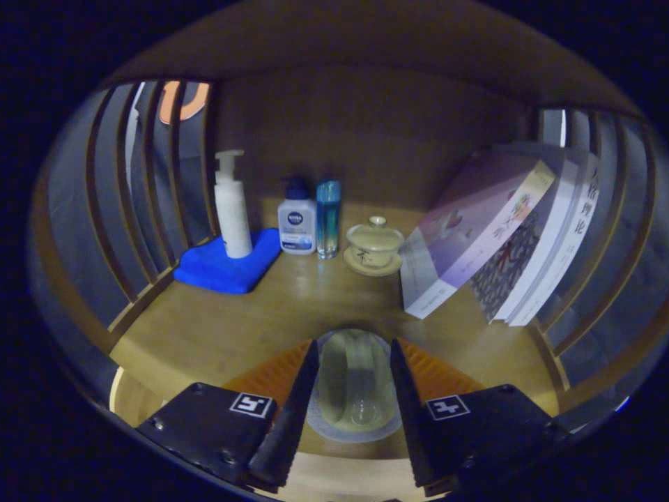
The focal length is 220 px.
[INFO] camera-to-worktop located at 220,328 distance (centimeters): 22
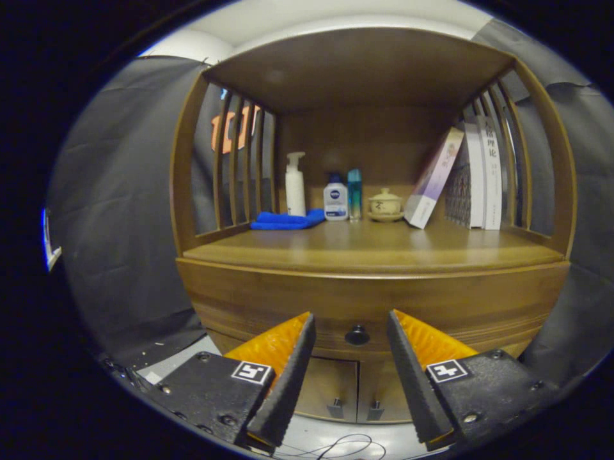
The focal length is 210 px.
[INFO] camera-to-folded blue cloth located at 287,220 distance (centimeters): 43
